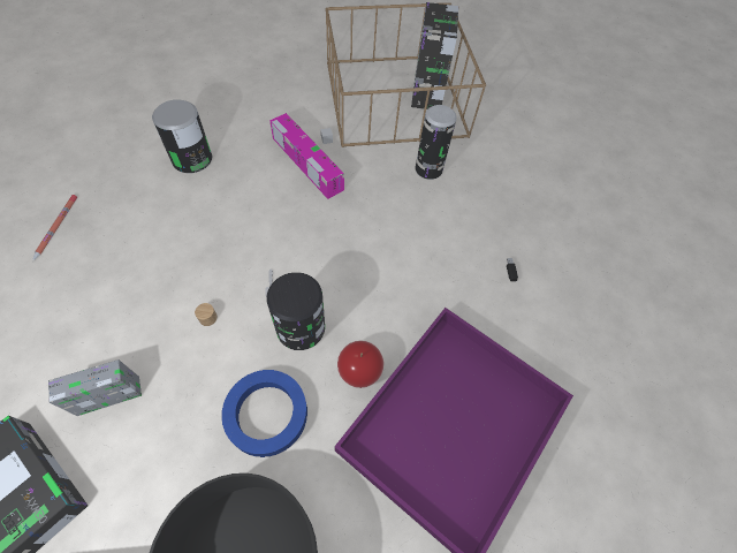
the pen at pixel column 54, row 226 depth estimate (cm): 76.2
nearer of the box at pixel column 435, row 53 and the tray at pixel column 455, row 433: tray
nearer to lens (point column 58, row 517 / point column 441, row 166): point column 58, row 517
